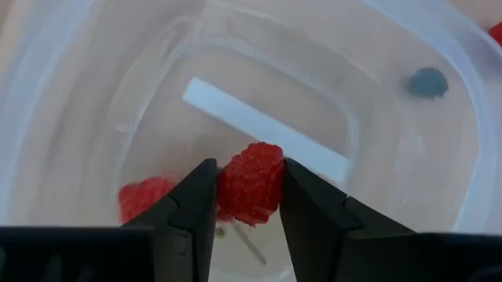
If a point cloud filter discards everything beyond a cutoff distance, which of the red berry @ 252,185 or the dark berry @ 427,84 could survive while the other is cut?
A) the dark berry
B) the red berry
B
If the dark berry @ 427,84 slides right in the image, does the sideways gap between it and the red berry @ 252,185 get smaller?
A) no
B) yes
A
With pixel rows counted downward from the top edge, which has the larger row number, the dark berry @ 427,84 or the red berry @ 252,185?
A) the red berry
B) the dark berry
A
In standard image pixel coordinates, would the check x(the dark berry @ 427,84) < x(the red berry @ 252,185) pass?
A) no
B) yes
A
